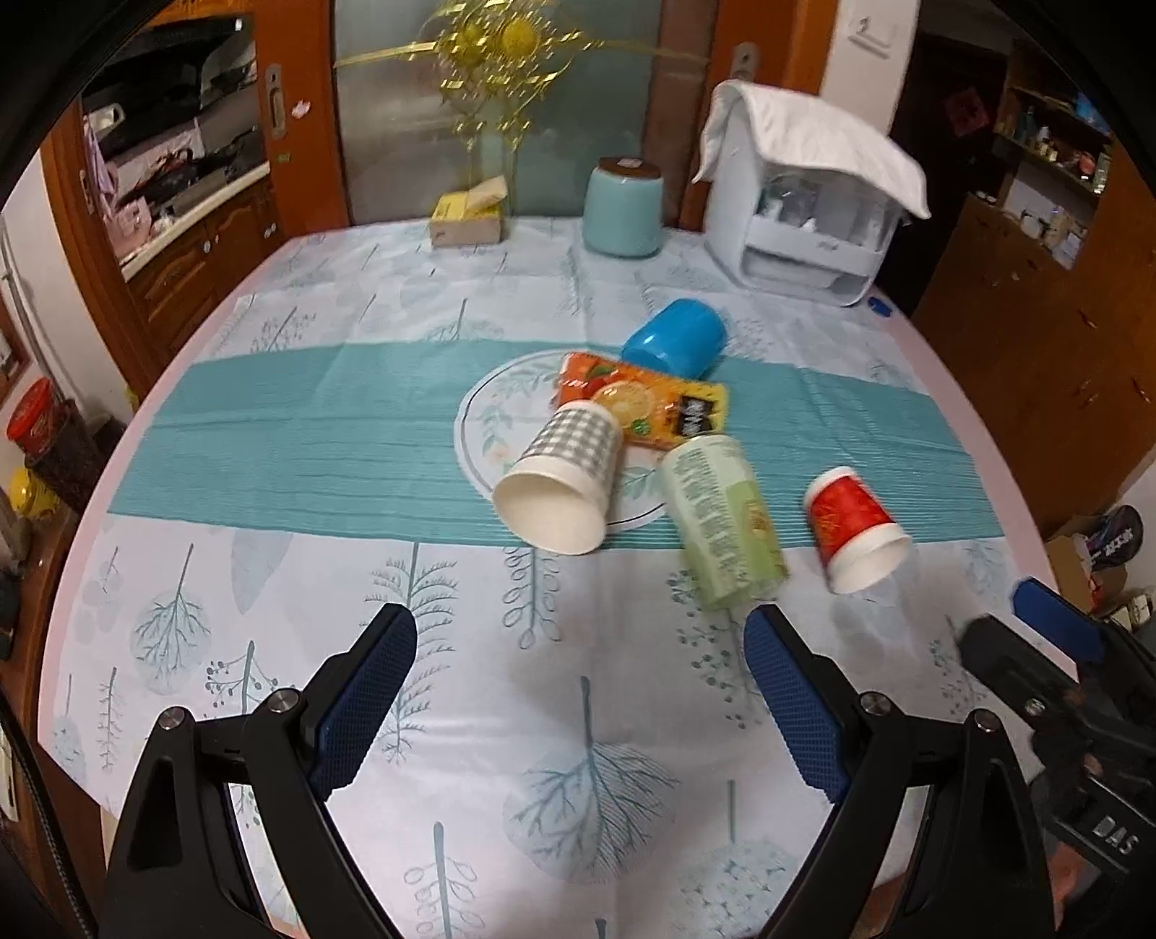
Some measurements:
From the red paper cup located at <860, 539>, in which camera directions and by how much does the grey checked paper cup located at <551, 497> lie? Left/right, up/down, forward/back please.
Left 20.4 cm, up 2.9 cm, forward 1.0 cm
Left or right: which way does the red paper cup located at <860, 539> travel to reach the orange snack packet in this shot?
Left
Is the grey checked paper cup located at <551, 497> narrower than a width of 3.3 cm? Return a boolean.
False
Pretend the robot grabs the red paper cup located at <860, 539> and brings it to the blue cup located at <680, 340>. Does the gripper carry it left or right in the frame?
Left
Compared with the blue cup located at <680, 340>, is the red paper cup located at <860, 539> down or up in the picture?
Down
